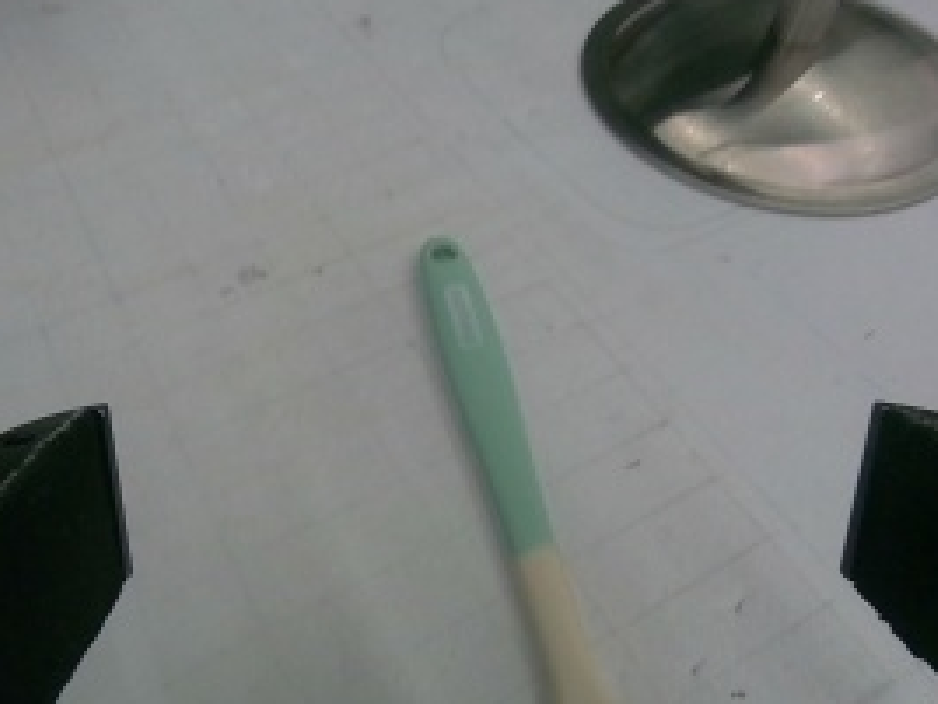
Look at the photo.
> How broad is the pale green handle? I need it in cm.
1.6
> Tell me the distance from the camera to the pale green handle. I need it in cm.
22.2
